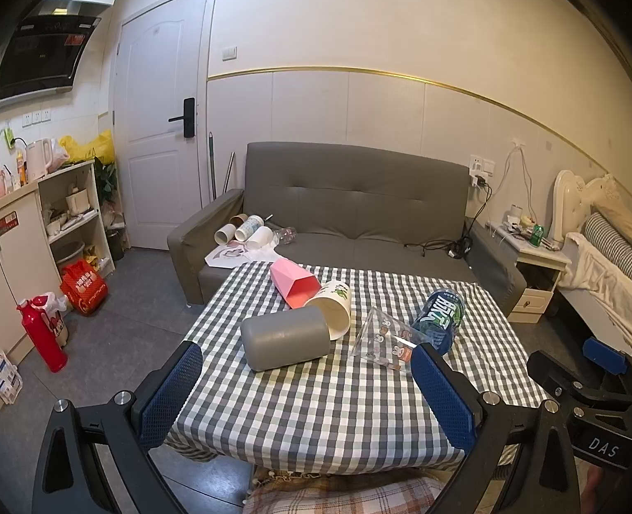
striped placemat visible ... NO
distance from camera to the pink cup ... 39.9 centimetres
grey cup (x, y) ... 286,338
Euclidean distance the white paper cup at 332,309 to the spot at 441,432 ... 22.4 centimetres
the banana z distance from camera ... No banana in this image
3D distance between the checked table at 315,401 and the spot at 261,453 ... 9.1 centimetres
